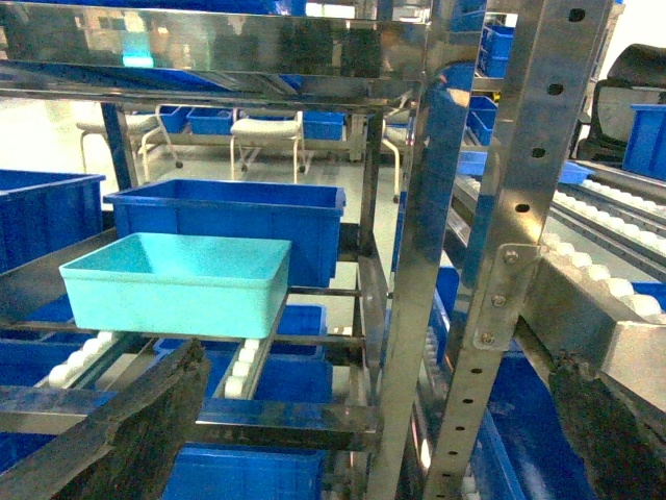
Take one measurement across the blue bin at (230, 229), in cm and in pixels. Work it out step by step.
Real size ≈ 45.7 cm
Endpoints: (116, 222), (338, 237)
Apparent size = √((338 − 116)² + (237 − 222)²) = 223 px
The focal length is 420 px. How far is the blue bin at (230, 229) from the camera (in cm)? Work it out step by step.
Depth = focal length × real size ÷ apparent size = 420 × 45.7 ÷ 223 = 86.1 cm
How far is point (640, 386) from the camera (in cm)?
29.1
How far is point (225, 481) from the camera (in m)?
0.748
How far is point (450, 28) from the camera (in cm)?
29.3
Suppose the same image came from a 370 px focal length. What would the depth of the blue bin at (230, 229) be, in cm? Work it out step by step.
Depth = focal length × real size ÷ apparent size = 370 × 45.7 ÷ 223 = 75.8 cm
